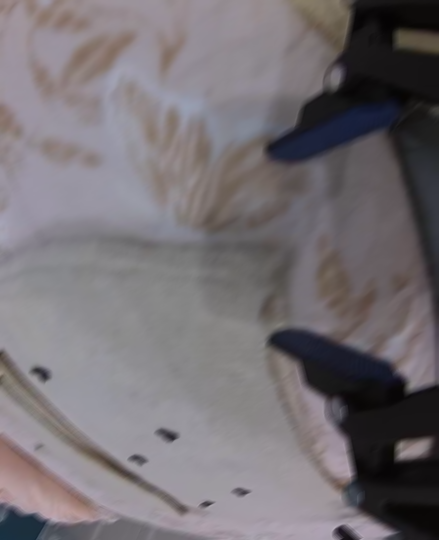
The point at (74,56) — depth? 103 mm
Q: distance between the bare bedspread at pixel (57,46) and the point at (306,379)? 167 mm
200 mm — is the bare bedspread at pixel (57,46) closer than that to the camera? yes
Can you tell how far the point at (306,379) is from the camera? 94 mm
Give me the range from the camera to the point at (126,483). 410 mm
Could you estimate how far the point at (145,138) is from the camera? 122 mm
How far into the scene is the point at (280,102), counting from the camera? 108 mm
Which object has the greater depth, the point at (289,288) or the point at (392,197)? the point at (289,288)
